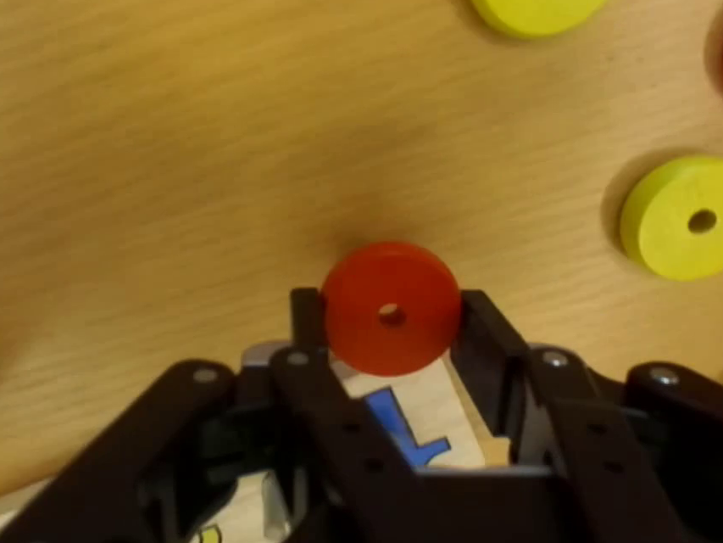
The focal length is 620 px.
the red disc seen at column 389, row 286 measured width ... 3.4 cm.
